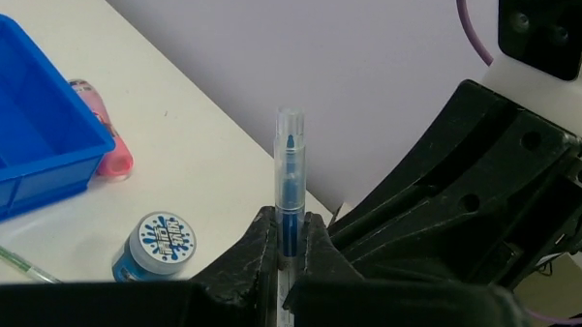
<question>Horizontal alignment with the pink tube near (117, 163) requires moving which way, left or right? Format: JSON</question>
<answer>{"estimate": "left"}</answer>
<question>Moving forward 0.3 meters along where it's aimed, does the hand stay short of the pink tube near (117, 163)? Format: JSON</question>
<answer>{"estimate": false}</answer>
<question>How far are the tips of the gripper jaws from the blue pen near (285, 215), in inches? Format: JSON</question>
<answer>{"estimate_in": 1.0}</answer>
